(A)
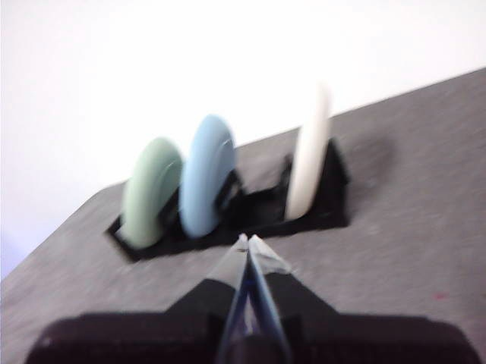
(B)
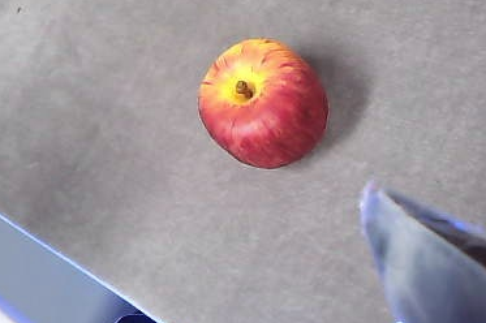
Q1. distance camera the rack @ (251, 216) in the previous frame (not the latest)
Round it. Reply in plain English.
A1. Roughly 57 cm.

